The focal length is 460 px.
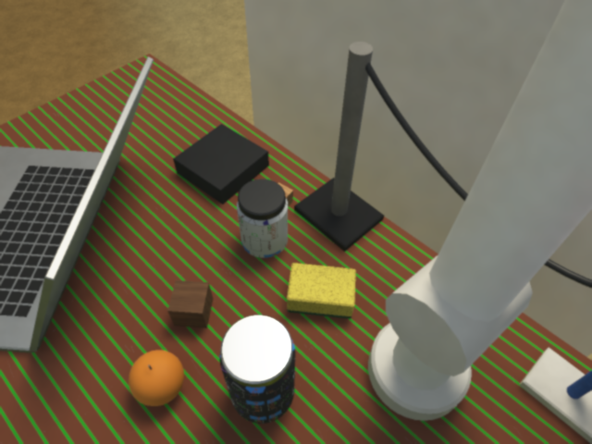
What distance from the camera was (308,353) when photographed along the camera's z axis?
0.59m

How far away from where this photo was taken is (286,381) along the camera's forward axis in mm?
457

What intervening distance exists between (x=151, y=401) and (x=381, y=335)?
276 millimetres

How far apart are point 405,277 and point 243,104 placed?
55.48 inches

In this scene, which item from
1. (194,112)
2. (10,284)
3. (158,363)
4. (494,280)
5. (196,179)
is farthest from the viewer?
(194,112)

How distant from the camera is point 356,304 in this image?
629mm

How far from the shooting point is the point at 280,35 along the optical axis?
3.562 ft

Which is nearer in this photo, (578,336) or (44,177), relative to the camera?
(44,177)

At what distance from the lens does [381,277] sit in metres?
0.66

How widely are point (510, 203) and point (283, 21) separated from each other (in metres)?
0.90

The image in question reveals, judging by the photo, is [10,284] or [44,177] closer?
[10,284]

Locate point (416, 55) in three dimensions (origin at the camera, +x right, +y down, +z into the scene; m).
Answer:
(0.221, -0.304, 0.850)

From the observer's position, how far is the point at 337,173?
638mm

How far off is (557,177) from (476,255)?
0.09 metres

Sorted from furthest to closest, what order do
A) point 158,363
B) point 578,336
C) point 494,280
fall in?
point 578,336
point 158,363
point 494,280

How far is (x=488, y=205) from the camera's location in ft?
0.97

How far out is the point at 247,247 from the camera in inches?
26.04

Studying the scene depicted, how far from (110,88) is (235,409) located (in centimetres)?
67.4

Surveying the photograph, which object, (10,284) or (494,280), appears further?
(10,284)

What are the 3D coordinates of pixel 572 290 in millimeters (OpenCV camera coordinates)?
(539, 135, 907)

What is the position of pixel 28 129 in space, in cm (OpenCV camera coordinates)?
(-48.1, -16.5, 83.4)

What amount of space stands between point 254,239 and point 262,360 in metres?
0.22

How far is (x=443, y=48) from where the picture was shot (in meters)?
0.80
